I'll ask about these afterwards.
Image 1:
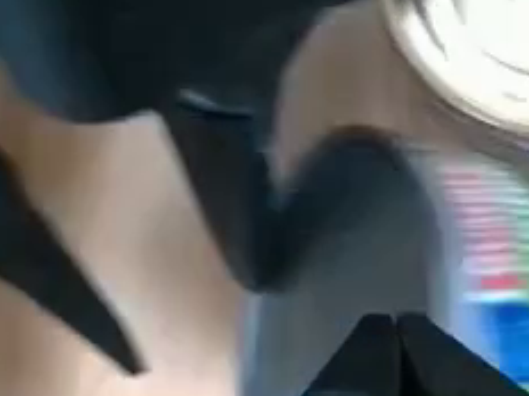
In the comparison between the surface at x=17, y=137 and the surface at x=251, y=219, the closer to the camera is the surface at x=251, y=219.
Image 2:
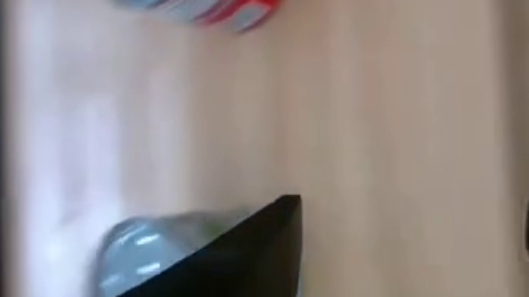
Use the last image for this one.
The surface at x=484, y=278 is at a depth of 202 mm.
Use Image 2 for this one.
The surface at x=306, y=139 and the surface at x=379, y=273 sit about 78 mm from each other.
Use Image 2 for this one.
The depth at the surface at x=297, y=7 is 277 mm.
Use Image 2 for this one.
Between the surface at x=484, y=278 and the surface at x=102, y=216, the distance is 336 mm.
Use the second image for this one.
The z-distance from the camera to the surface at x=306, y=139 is 271 mm.
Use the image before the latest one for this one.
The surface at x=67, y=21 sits 63 mm from the camera.
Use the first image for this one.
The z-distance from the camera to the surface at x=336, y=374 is 81 mm.
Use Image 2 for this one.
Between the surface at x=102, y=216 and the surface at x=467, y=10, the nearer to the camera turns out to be the surface at x=467, y=10.
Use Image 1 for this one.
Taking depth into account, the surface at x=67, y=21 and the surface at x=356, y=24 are 157 mm apart.
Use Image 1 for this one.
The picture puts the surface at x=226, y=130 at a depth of 160 mm.
